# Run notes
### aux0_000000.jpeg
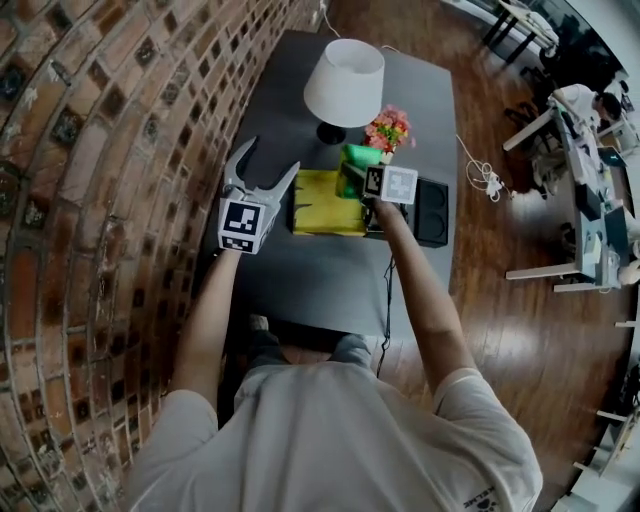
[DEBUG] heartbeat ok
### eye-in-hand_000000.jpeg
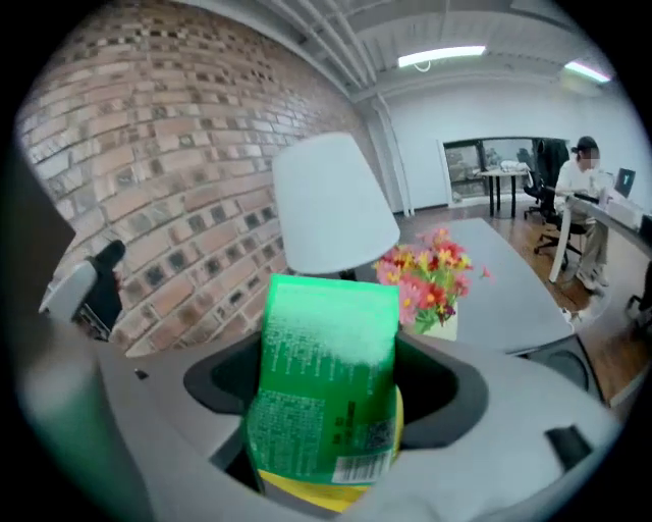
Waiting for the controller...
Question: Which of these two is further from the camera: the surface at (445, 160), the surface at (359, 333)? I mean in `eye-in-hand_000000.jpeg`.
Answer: The surface at (445, 160) sits farther back.

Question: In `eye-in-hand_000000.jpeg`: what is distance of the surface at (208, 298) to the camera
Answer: Close to 0.345m.

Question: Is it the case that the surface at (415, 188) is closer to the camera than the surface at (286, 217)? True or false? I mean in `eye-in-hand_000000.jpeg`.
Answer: False

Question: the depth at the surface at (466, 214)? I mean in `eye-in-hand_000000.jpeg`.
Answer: Maybe 2.302m.

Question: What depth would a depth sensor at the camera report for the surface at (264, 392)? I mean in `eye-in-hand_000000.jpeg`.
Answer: 0.060m, roughly.

